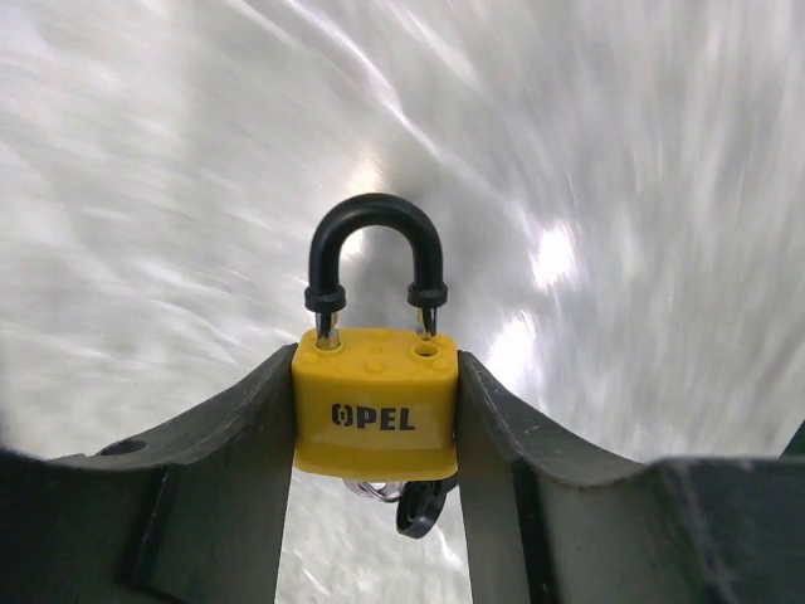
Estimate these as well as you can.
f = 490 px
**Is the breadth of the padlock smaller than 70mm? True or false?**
true

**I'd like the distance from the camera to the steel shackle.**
It's roughly 121mm from the lens.

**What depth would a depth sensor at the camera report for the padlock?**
I'd estimate 127mm.

